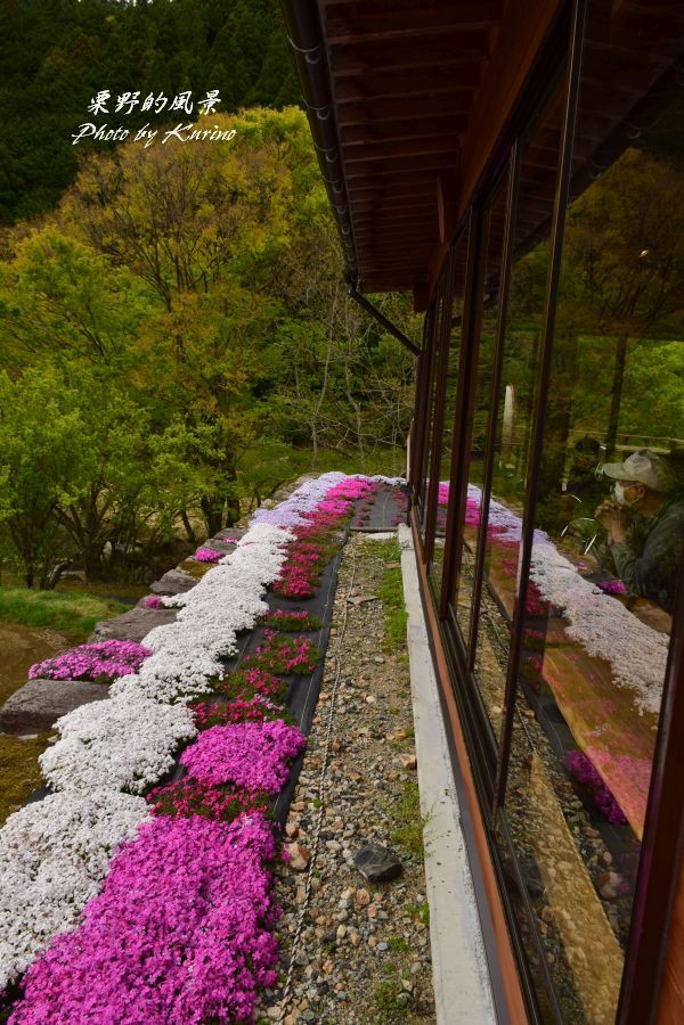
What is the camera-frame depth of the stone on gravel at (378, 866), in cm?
347.5
